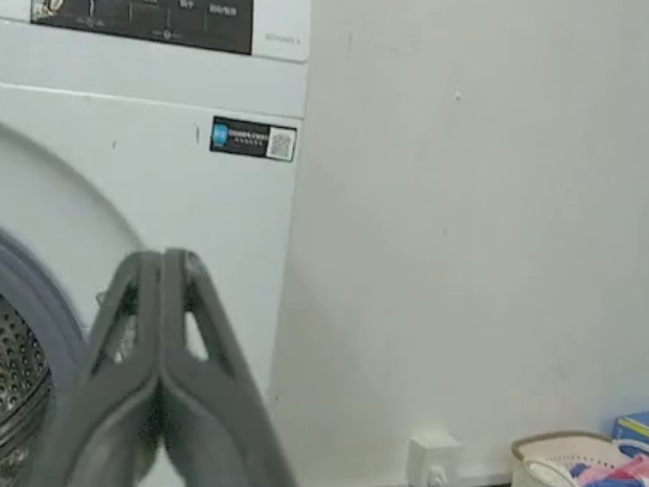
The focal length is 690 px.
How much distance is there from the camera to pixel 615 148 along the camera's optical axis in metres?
1.43

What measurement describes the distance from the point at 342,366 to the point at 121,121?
0.89m

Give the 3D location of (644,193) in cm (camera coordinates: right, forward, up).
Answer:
(61.3, 148.7, 9.9)

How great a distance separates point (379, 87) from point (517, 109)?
284mm

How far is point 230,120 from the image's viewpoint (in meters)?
0.47

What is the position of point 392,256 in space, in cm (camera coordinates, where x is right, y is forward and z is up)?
(11.3, 125.9, -2.4)

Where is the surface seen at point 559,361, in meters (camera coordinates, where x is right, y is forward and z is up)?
(0.462, 1.508, -0.237)

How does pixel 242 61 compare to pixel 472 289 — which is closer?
pixel 242 61

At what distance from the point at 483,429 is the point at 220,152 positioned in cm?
115.2

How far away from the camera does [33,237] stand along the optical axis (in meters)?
0.43

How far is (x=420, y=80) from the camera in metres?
1.19

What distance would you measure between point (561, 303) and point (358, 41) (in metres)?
0.69

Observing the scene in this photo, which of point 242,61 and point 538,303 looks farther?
point 538,303

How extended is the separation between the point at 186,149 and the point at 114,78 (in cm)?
6.8

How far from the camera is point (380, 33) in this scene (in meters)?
1.14

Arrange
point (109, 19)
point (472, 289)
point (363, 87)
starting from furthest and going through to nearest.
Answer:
1. point (472, 289)
2. point (363, 87)
3. point (109, 19)

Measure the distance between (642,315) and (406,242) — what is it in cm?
61.6

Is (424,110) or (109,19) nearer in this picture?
(109,19)

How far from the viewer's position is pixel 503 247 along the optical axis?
53.88 inches

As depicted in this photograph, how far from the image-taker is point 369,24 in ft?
3.69

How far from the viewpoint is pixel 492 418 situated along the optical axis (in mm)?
1468

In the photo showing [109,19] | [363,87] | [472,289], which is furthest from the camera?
[472,289]

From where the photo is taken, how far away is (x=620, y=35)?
136.3cm
